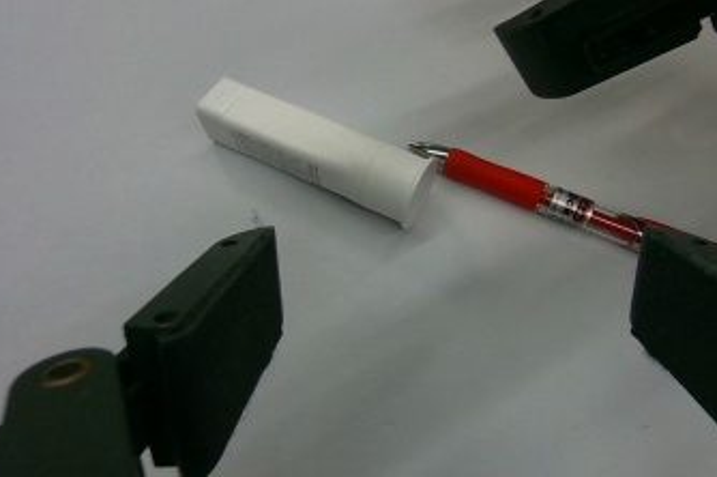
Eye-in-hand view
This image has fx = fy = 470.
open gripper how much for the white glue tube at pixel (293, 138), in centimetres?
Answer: Roughly 2.4 cm.
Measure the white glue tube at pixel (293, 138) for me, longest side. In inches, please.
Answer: Roughly 3.6 in.
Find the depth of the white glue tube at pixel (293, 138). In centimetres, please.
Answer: Roughly 16.6 cm.
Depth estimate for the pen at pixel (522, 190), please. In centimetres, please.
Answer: Roughly 17.8 cm.
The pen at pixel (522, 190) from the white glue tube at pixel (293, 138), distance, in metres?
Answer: Roughly 0.087 m.
